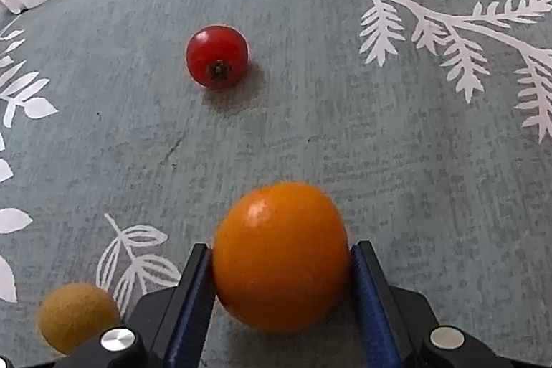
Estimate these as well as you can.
> If the photo were flipped upside down, which of the red tomato seen at <216, 49> or the small yellow-brown fruit seen at <77, 312> would end up nearer the top edge?
the small yellow-brown fruit
> Were this image turned on its side counterclockwise, would the small yellow-brown fruit seen at <77, 312> be shown above or below the red tomato seen at <216, 49>?
below
> Compared with the red tomato seen at <216, 49>, does the small yellow-brown fruit seen at <77, 312> have more room between it and the photo's top edge?
yes
> Which side of the small yellow-brown fruit seen at <77, 312>, right or left from the camera's view, is nearer to the red tomato seen at <216, 49> for a hand to reach in?
right
